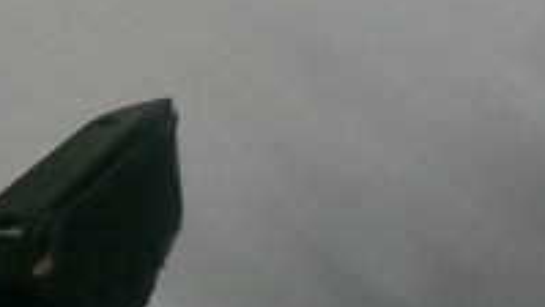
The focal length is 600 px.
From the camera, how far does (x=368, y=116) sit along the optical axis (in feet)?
0.637

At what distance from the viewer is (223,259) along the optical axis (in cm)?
18.3

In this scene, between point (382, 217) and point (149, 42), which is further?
point (149, 42)

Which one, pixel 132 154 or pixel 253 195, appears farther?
pixel 253 195

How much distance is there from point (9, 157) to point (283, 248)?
9.8cm

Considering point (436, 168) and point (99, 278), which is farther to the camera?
point (436, 168)

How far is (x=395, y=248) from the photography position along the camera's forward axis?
174mm

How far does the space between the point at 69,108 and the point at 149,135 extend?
14.3 centimetres

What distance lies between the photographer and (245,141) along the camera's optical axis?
19.9 cm

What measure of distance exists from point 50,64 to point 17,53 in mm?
15

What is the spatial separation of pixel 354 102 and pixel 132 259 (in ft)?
0.417

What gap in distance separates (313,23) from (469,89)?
0.202 feet

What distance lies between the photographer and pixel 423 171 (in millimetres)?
182

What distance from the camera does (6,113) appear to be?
221 millimetres

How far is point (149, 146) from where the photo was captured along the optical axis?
8.5 cm

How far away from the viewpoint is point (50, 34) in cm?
23.4

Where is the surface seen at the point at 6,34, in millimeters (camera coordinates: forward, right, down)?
(237, -97, -45)

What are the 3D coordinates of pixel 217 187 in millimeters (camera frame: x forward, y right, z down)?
(194, -16, 10)

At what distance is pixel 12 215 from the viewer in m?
0.068

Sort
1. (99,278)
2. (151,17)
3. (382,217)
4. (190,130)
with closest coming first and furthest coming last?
(99,278) → (382,217) → (190,130) → (151,17)

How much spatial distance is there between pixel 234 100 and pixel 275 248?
0.054 meters

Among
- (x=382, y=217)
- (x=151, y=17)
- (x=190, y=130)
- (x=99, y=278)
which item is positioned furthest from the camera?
(x=151, y=17)

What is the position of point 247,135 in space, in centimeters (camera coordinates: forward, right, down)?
(20.0, -0.7, -0.6)
